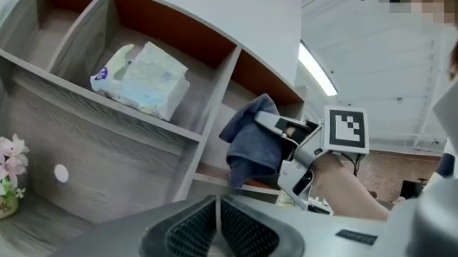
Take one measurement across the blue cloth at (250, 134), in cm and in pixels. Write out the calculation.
Physical size ~ 13.5 cm
Endpoints: (245, 107), (259, 176)
Size in the image = sqrt((259 - 245)**2 + (176 - 107)**2) = 70 px
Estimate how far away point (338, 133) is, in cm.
13.4
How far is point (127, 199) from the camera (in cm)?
27.9
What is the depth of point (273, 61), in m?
0.463
